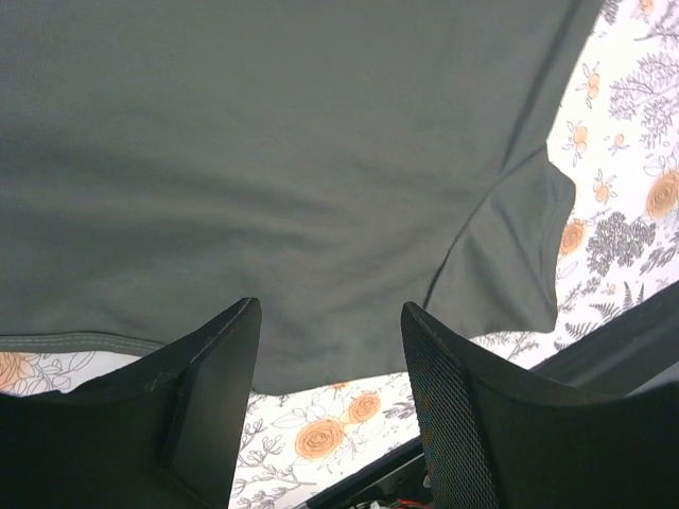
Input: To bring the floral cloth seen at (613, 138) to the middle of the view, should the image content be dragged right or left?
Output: Left.
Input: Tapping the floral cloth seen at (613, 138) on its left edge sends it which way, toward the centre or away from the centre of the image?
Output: Away from the centre.
